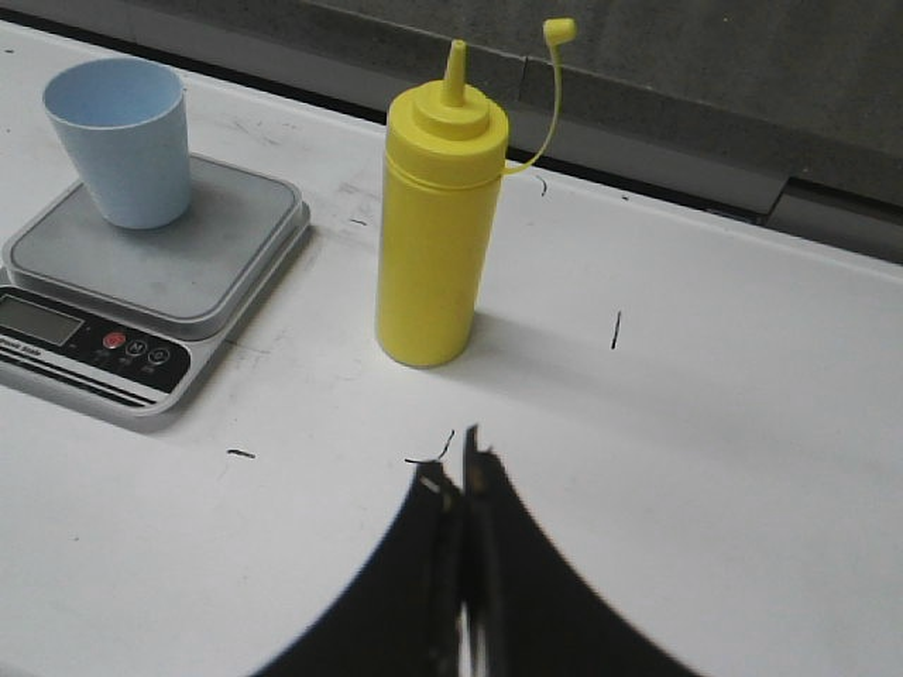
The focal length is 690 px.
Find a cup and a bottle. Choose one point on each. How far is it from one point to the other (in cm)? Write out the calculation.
Cup: pixel (114, 109), depth ≈ 43.3 cm
Bottle: pixel (446, 137), depth ≈ 33.1 cm
Difference in the image plane ≈ 21.0 cm
Depth difference = 43.3 − 33.1 = 10.2 cm
Total distance = √(difference in the image plane² + depth difference²) = √(21.0² + 10.2²) = 23.3 cm
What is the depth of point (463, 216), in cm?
35.4
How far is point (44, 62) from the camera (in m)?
0.63
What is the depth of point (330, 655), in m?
0.06
